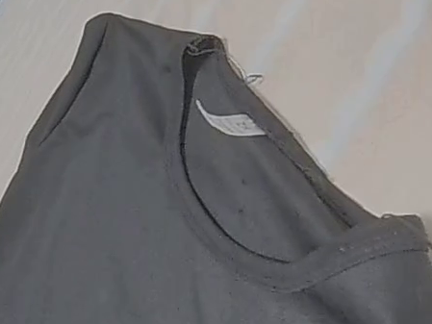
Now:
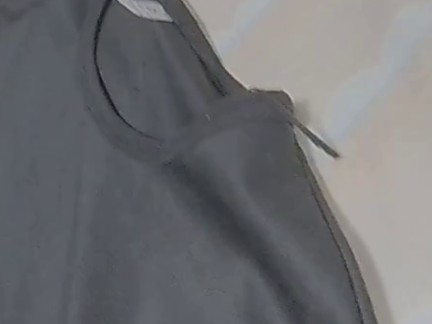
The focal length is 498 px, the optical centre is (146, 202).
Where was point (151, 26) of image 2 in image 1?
[244, 142]
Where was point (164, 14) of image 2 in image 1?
[254, 129]
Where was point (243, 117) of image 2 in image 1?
[381, 249]
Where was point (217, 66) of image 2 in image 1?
[327, 183]
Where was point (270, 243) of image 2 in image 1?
out of view
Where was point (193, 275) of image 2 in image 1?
out of view
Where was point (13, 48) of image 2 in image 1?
[94, 166]
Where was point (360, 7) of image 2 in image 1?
out of view
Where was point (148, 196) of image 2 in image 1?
out of view
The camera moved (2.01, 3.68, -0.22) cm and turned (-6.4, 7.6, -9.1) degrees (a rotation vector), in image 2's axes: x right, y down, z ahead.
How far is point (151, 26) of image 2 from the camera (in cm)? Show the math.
Same point in image 1: (244, 142)
Lens distortion: too large to triangulate
Estimated depth ≈ 23.6 cm
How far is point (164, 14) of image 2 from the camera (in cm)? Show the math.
Same point in image 1: (254, 129)
Lens distortion: too large to triangulate
Estimated depth ≈ 23.3 cm
